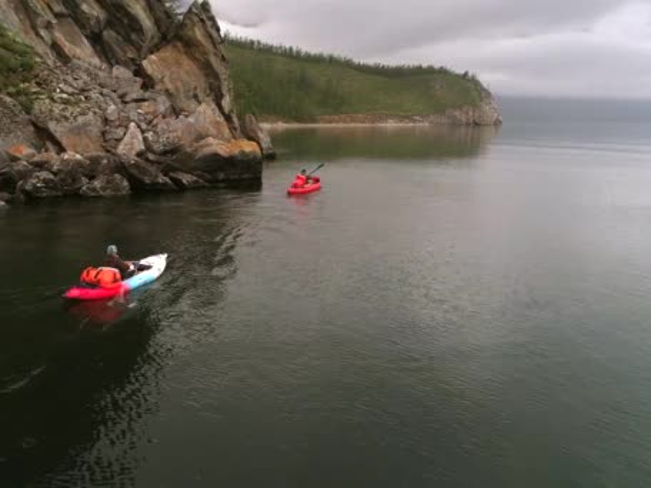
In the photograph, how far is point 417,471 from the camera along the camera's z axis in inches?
760

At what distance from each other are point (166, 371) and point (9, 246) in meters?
22.2

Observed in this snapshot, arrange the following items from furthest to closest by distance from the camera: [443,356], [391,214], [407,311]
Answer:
1. [391,214]
2. [407,311]
3. [443,356]

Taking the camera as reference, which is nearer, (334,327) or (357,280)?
(334,327)

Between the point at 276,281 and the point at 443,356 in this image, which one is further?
the point at 276,281

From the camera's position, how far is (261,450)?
19.8 m

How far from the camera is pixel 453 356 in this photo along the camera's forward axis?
27.9 meters

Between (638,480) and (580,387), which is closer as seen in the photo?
(638,480)

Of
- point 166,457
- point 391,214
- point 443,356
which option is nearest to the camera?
point 166,457

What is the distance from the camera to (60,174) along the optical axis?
5860cm

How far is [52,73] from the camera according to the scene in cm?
6533

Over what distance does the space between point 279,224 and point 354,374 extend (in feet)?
95.1

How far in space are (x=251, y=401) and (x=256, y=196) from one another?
4639 cm

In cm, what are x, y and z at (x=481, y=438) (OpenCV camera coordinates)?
(531, 664, 2138)

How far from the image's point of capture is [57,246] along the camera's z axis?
136ft

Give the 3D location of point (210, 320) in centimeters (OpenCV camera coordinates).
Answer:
(-572, 380, 3055)

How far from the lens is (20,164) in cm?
5665

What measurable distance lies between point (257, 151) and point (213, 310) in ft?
159

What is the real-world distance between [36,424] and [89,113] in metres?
50.6

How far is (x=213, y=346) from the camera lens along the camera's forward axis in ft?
90.4

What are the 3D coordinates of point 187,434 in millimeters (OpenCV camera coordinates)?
(-4607, 6371, 20511)

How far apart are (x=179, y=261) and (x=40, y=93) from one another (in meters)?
34.5

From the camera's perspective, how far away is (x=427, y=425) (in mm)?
21987
